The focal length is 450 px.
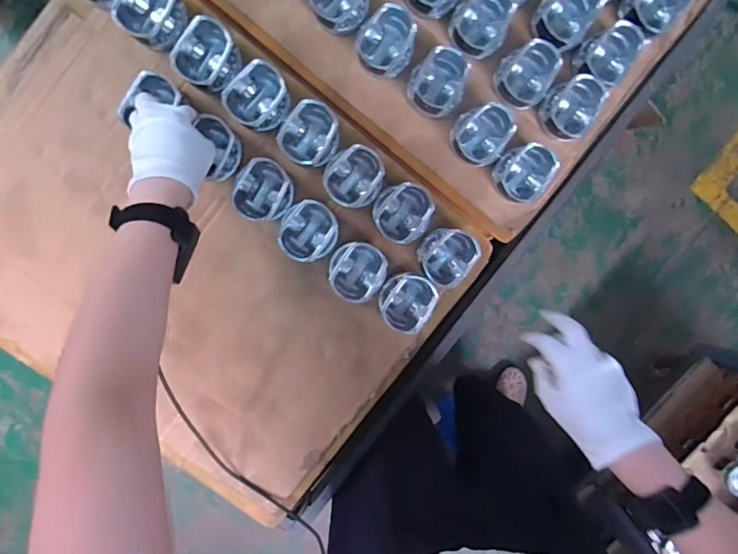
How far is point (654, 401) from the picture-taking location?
4.043 ft

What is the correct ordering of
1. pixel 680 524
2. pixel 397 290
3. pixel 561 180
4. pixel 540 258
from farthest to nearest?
pixel 540 258 → pixel 561 180 → pixel 397 290 → pixel 680 524

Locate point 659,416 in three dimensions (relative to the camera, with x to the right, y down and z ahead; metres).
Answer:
(0.782, 0.375, 1.200)

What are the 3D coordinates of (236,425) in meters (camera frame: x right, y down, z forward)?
(-0.180, 0.201, 0.605)

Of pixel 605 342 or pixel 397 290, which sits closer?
pixel 397 290

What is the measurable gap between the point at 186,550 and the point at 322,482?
83.2 centimetres

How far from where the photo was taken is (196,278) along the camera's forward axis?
59.2 cm

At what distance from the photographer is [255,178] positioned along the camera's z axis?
1.865 ft

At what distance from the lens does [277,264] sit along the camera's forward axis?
1.960ft

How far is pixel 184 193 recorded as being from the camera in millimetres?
447

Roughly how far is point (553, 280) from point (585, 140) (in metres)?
0.766

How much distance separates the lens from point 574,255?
1.416 meters

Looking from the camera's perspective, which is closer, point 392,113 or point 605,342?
point 392,113

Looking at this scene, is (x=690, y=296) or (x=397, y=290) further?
(x=690, y=296)

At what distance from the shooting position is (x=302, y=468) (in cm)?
62.7

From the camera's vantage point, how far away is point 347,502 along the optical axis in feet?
2.176

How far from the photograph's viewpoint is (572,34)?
569 millimetres

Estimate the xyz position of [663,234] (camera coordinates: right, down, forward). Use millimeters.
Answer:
(912, -131, 1381)

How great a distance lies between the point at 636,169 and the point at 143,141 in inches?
54.91

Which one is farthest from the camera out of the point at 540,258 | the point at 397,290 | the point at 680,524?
the point at 540,258

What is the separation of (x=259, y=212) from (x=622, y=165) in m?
1.230

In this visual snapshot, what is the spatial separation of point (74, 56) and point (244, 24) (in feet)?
0.701

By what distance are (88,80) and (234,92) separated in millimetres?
191
